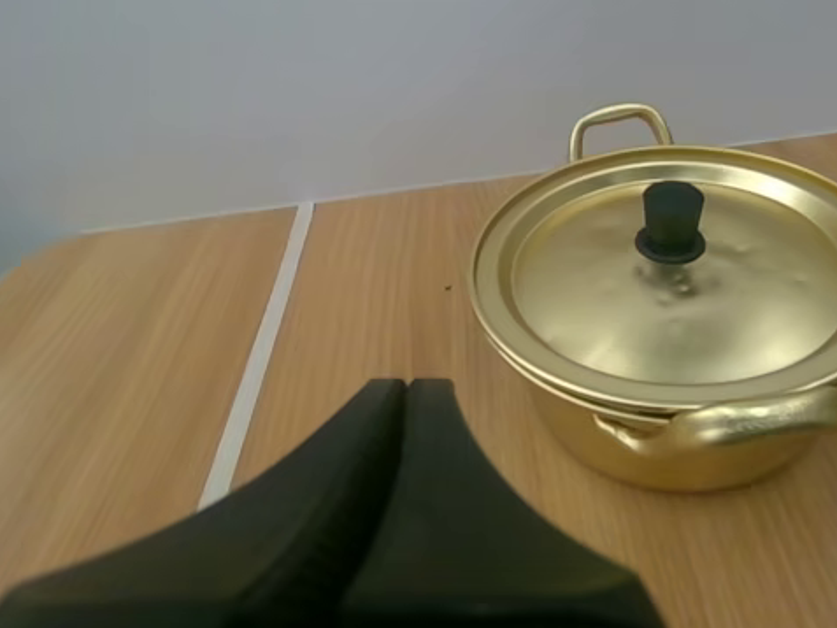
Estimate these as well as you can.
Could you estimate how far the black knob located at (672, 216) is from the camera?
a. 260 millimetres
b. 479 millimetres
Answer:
a
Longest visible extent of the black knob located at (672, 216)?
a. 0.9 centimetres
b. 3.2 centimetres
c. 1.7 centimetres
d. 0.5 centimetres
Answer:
b
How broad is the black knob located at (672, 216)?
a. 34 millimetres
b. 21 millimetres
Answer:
b
